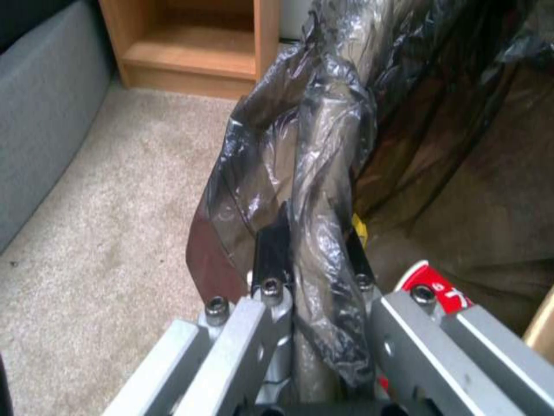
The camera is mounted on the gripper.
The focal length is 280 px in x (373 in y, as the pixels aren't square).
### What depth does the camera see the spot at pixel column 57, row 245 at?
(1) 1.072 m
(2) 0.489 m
2

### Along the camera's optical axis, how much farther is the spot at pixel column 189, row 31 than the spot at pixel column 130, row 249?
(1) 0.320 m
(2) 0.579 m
1

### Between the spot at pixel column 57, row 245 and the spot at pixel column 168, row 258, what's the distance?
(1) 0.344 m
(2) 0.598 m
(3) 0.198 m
3

